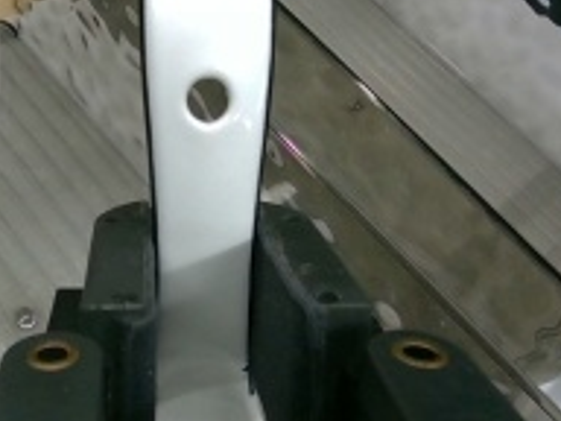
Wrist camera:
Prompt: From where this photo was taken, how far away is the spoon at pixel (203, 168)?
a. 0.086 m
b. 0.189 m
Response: a

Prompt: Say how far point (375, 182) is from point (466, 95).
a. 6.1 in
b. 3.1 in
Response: a

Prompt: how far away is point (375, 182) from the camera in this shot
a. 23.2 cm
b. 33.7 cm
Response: a

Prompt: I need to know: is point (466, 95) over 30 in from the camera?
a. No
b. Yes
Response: a

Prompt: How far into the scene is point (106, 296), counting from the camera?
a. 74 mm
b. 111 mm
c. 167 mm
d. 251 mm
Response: a

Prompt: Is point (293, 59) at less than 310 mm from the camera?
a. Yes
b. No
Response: a

